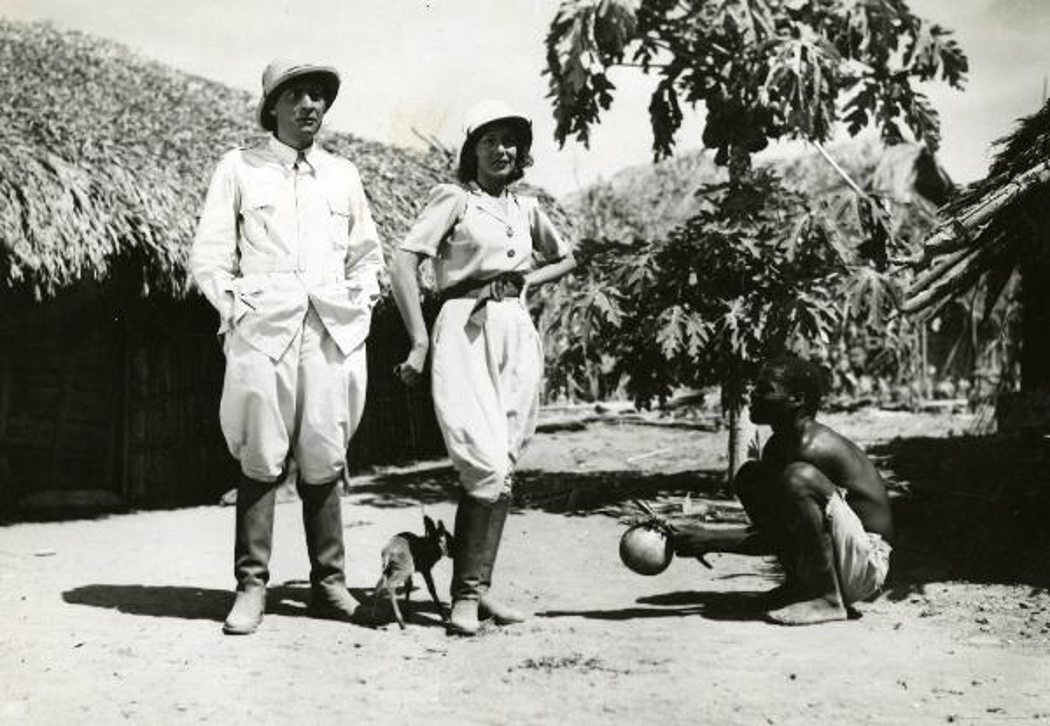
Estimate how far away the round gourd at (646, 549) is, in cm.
404.7
